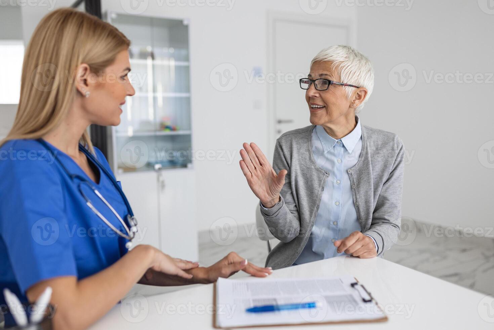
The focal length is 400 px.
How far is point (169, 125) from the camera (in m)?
3.611
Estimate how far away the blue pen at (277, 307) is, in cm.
95.6
